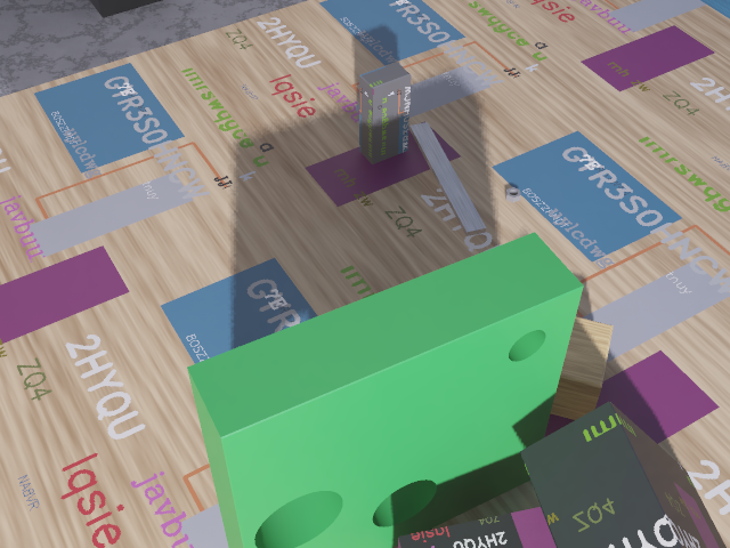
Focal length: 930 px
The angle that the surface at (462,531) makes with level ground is 0°.
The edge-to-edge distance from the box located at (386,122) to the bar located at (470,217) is 10 mm.
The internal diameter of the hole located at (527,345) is 19 mm.
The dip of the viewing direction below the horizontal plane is 47°.
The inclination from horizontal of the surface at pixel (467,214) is 0°.
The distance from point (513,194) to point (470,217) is 43 mm.
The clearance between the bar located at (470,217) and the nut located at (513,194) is 26 mm.
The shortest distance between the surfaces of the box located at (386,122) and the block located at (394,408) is 238 mm.
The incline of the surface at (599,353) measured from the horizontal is 1°.
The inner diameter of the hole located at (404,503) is 36 mm.
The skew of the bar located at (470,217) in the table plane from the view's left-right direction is 73°.
